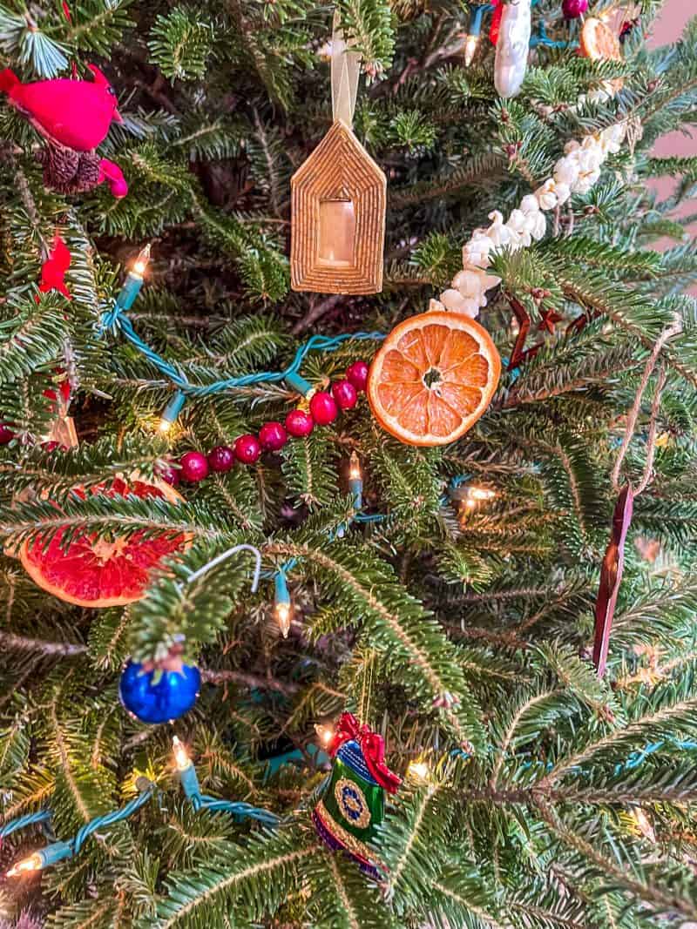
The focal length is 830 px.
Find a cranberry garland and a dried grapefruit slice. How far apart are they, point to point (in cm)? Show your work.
Cranberry garland: pixel (273, 430), depth ≈ 46.7 cm
Dried grapefruit slice: pixel (101, 556), depth ≈ 42.7 cm
Offset across the image ≈ 10.8 cm
Depth offset = 46.7 − 42.7 = 4.0 cm
Total distance = √(offset across the image² + depth offset²) = √(10.8² + 4.0²) = 11.5 cm
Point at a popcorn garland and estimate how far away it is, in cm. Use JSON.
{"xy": [528, 218], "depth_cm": 45.7}
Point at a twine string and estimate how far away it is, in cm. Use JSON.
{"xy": [653, 413], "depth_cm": 41.7}
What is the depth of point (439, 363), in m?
0.457
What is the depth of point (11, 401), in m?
0.382
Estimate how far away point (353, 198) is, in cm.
45.9
